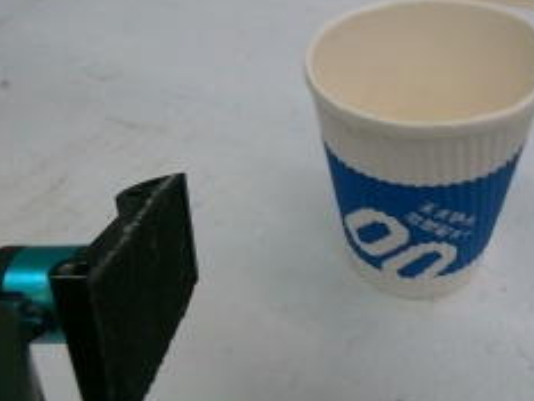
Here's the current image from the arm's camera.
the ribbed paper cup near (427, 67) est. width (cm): 7
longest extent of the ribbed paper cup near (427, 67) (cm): 10
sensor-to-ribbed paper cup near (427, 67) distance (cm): 19
